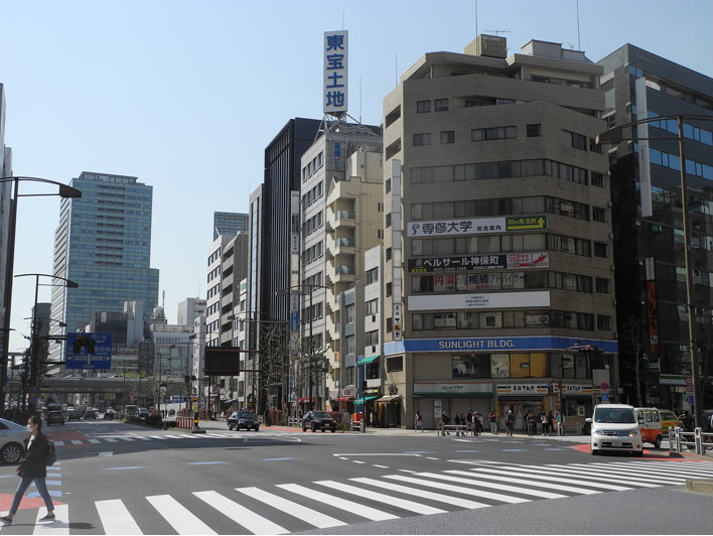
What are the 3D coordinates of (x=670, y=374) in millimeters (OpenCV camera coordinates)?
(29947, 10142, 73875)

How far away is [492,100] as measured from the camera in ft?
233

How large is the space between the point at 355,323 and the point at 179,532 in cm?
6833

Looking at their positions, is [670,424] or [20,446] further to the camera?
[670,424]

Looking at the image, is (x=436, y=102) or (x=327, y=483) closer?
(x=327, y=483)

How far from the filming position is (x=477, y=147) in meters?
67.8

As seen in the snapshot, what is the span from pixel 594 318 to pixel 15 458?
2101 inches

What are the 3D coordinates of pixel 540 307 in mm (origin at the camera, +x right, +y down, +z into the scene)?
(15393, 3332, 64812)

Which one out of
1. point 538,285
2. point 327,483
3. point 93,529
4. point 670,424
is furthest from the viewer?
point 538,285

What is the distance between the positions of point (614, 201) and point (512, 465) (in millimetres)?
58678

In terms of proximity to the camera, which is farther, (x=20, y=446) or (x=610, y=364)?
(x=610, y=364)

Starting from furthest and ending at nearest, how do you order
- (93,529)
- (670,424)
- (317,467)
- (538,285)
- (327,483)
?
1. (538,285)
2. (670,424)
3. (317,467)
4. (327,483)
5. (93,529)

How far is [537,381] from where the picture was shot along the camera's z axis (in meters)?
63.9

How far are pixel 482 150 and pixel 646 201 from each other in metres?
17.0

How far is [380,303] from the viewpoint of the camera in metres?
73.5

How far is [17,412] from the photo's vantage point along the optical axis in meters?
63.3

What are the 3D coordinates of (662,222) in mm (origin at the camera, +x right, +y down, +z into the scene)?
(29696, -4452, 75188)

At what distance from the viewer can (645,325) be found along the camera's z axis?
239 feet

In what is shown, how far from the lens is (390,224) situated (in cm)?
7156

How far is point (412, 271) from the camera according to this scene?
66500 mm

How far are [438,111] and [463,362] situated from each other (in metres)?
22.5

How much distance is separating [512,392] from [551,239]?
13.4 metres

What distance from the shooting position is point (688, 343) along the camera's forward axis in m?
75.8
